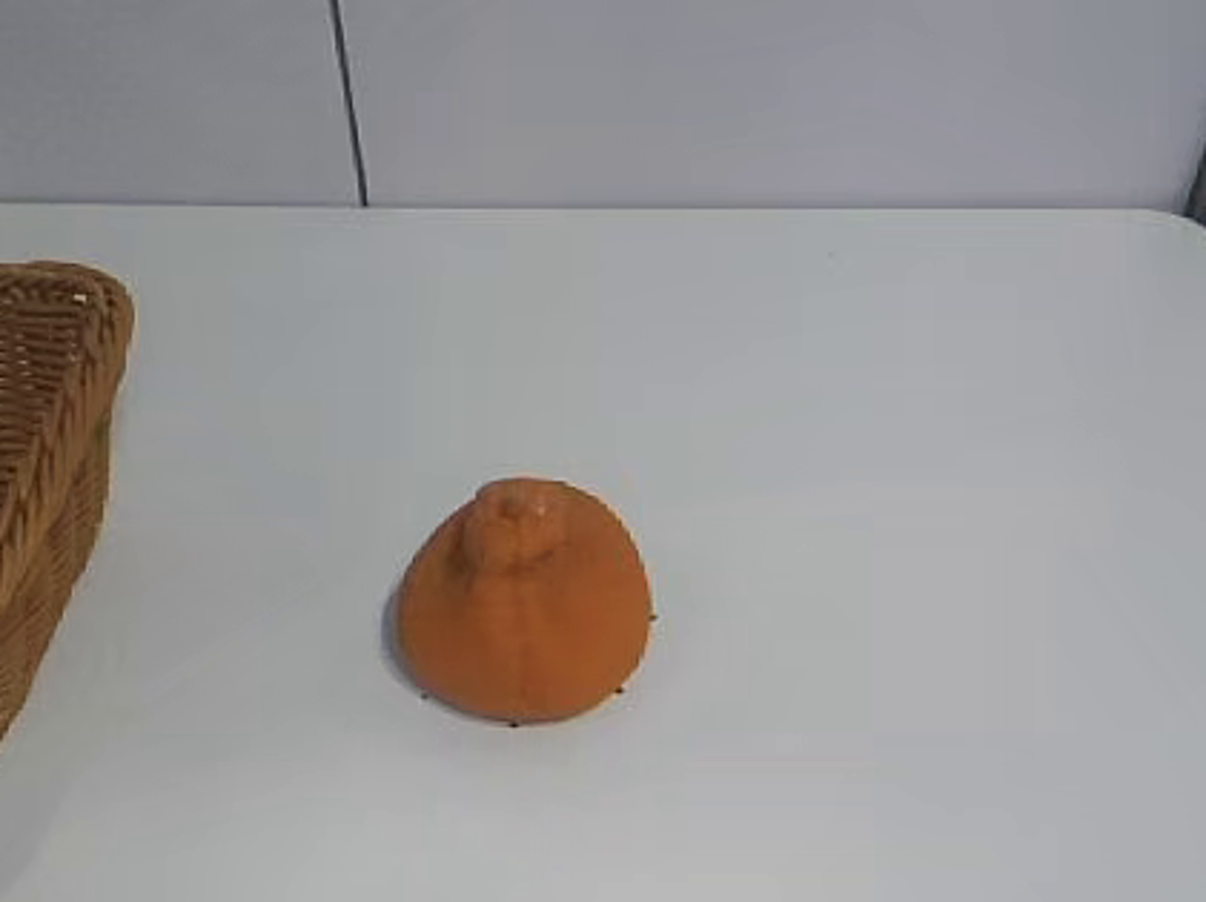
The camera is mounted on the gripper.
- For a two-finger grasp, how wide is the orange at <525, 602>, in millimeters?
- 82 mm
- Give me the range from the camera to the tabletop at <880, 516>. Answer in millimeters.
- 534 mm
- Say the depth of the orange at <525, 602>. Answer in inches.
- 18.2 in
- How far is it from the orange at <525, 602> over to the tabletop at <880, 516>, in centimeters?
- 15.1 cm
